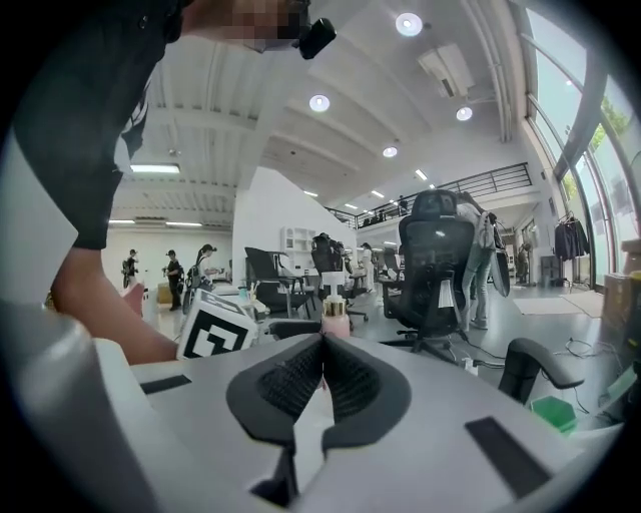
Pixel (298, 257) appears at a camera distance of 4.2 m.
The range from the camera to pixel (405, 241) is 0.8 m.
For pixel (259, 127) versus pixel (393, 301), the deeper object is pixel (259, 127).
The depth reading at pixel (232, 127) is 1.4 m.
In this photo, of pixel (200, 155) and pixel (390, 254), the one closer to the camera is pixel (200, 155).
